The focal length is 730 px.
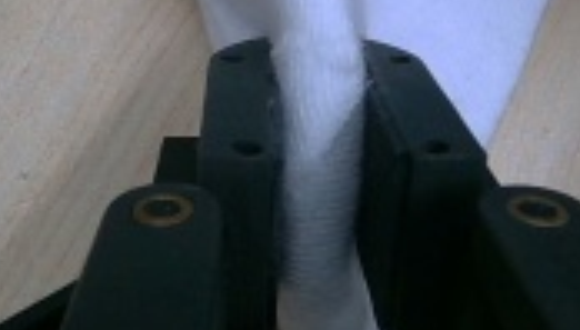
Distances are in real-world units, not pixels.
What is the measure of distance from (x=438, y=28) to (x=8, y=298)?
0.075 metres

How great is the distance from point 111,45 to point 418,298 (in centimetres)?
6.5

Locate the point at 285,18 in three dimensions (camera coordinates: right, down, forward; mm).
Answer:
(-1, -16, 80)

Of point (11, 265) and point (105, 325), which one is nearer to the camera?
point (105, 325)

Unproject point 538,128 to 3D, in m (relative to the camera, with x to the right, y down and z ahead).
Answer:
(0.044, -0.007, 0.130)

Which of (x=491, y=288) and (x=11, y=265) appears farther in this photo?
(x=11, y=265)

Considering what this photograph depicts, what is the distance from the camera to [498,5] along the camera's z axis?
0.381 feet

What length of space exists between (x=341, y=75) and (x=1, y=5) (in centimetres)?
6.0

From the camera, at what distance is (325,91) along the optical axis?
7.6 cm

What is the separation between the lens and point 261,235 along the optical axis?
65mm

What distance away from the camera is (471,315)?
6.6cm

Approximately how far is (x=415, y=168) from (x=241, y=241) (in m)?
0.017

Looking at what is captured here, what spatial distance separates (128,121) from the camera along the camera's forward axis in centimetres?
11.0

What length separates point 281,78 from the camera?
78mm

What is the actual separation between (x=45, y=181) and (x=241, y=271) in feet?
0.168

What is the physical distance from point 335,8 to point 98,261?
0.040m

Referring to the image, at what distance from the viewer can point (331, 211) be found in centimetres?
7.7

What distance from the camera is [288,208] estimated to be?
7.7 centimetres

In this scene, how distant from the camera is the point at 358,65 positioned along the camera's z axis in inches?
3.08

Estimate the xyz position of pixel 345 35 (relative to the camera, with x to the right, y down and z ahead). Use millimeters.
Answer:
(6, -14, 78)
